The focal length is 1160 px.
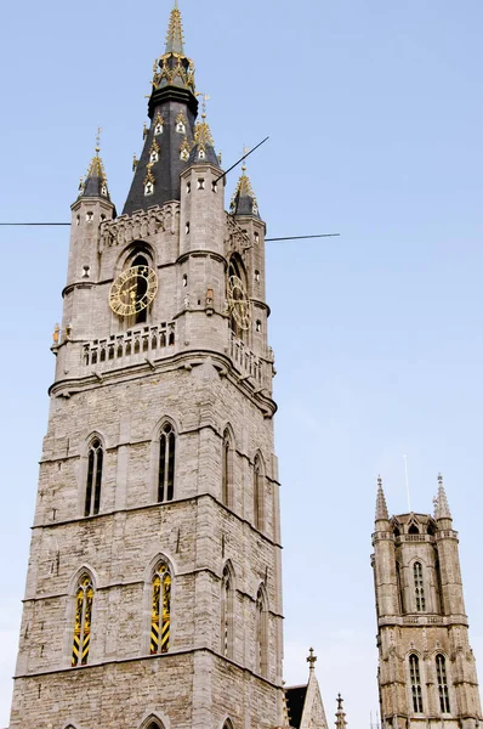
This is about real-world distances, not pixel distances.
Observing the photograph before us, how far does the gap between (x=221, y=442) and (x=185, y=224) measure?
8.95m

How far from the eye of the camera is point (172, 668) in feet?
113

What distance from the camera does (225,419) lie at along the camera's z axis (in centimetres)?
3962

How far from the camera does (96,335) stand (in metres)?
42.6

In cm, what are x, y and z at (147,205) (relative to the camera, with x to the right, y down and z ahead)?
(-369, -621, 4547)

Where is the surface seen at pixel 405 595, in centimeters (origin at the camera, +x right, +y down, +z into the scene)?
(1023, 1438, 7206)

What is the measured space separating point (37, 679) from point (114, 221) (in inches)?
695

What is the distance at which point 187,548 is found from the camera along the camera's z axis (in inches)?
1426

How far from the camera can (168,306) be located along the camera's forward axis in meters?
42.0

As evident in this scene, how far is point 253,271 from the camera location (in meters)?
46.2

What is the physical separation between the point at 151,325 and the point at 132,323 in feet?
3.85

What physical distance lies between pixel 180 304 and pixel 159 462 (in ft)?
20.3

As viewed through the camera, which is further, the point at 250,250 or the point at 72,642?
the point at 250,250

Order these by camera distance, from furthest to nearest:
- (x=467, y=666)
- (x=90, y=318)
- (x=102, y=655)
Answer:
(x=467, y=666) > (x=90, y=318) > (x=102, y=655)

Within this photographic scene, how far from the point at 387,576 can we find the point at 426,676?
21.1ft

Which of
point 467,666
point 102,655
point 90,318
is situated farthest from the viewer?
point 467,666

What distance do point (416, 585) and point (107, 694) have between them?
40884mm

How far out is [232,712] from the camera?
115ft

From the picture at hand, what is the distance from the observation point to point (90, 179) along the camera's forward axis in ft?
152

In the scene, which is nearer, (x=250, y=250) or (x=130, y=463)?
(x=130, y=463)

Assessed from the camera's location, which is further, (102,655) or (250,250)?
(250,250)

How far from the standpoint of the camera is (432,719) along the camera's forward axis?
226 feet

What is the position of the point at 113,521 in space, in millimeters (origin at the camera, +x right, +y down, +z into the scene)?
(-4174, 5124, 37781)
